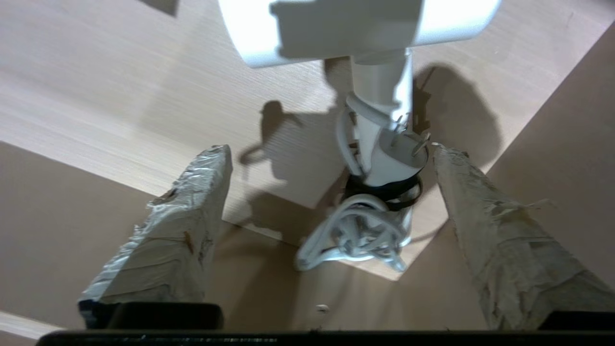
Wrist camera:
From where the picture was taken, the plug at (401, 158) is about 16 cm away.
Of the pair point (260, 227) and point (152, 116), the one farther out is point (260, 227).
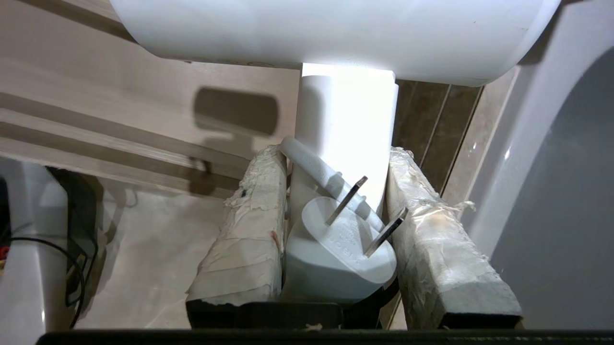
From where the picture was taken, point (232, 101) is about 58 cm away.
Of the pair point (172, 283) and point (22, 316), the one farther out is point (172, 283).
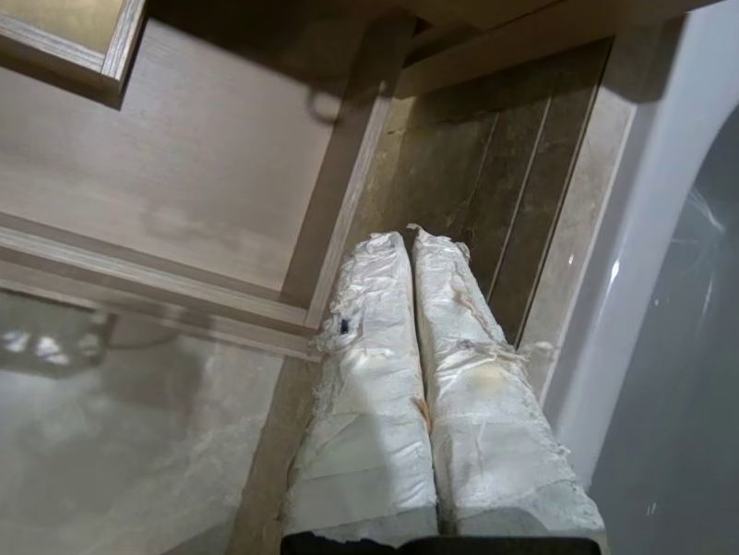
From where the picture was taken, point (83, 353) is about 89 cm away.
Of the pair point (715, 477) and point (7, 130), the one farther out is point (715, 477).
